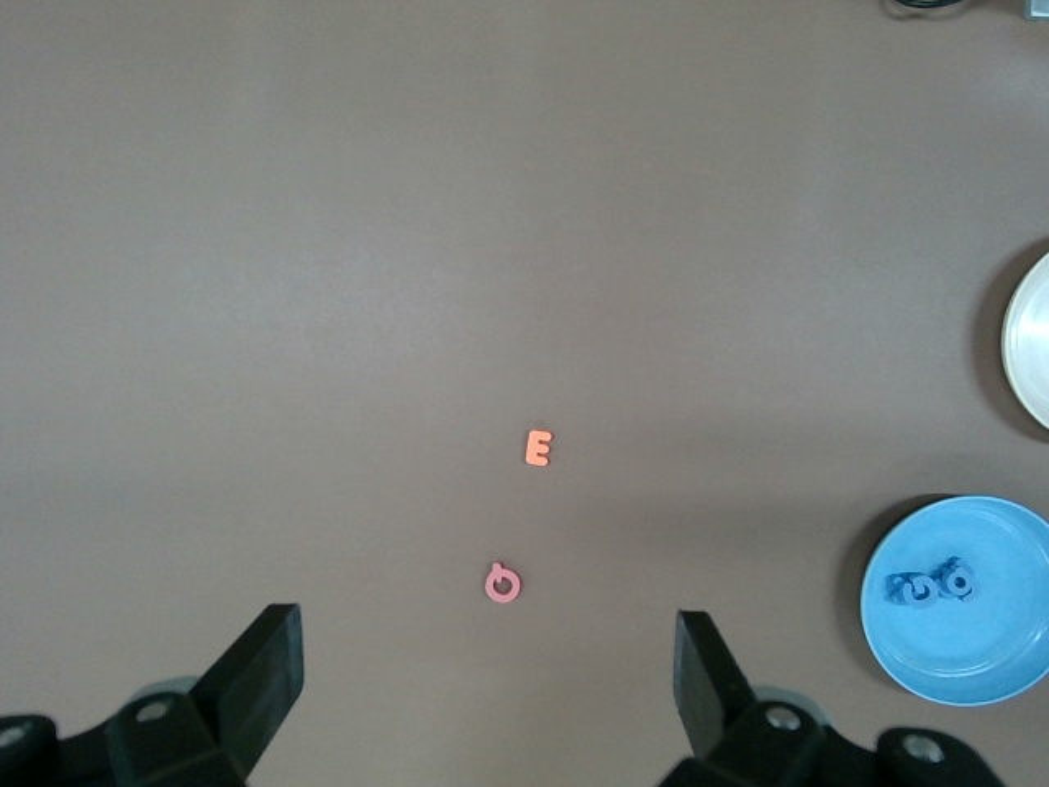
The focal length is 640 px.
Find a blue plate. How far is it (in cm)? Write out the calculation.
Pixel: (966, 658)
Edge pixels: (953, 497), (953, 705)
Apparent span = 705 − 497 = 208 px
Actual span ≈ 19.8 cm
Depth = focal length × actual span ÷ apparent span = 640 × 19.8 ÷ 208 = 60.9 cm
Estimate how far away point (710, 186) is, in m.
0.581
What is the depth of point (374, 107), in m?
0.579
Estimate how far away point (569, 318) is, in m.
0.590
